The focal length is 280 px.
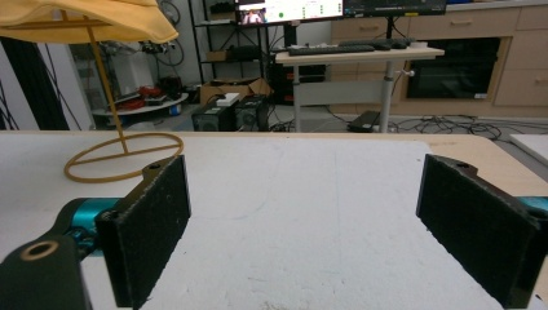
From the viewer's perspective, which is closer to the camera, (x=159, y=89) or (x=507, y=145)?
(x=507, y=145)

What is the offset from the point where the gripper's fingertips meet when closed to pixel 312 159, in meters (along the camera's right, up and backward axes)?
(0.040, 0.000, -0.246)

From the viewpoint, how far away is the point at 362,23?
2.219 meters

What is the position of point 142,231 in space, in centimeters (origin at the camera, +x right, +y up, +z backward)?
(-3.2, -1.9, -6.9)

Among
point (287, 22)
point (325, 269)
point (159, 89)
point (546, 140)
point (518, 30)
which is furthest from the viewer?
point (159, 89)

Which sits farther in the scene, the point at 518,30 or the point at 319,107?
the point at 319,107

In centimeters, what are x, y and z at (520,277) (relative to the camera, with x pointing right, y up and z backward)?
(5.6, -2.8, -6.4)

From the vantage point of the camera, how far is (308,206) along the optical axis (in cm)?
26.9

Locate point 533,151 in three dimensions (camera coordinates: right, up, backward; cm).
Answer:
(155.9, 1.6, -167.8)

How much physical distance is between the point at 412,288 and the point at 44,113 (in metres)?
1.568

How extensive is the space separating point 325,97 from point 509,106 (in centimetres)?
157.3

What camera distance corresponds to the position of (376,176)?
0.311m

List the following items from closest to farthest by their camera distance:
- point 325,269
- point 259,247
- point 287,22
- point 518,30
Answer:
1. point 325,269
2. point 259,247
3. point 287,22
4. point 518,30

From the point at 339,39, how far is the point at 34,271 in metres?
2.519

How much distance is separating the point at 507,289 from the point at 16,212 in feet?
1.297

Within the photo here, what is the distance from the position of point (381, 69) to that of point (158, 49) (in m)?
2.087

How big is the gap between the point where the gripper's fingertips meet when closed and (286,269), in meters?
0.117

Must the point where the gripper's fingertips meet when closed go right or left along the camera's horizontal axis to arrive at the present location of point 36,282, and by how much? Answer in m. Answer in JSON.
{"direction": "left", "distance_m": 0.049}

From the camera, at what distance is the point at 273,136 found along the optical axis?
442 millimetres

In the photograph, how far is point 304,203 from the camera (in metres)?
0.274

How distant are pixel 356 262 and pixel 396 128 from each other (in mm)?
2261

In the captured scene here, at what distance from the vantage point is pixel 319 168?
0.336 m

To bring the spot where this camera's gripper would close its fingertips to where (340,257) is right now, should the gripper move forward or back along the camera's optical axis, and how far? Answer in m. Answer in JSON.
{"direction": "forward", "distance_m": 0.096}

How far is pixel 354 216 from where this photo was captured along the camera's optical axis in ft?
0.820

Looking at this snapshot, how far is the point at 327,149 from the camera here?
1.264ft

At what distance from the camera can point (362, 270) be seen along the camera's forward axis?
19.6 cm

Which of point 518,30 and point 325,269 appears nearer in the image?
point 325,269
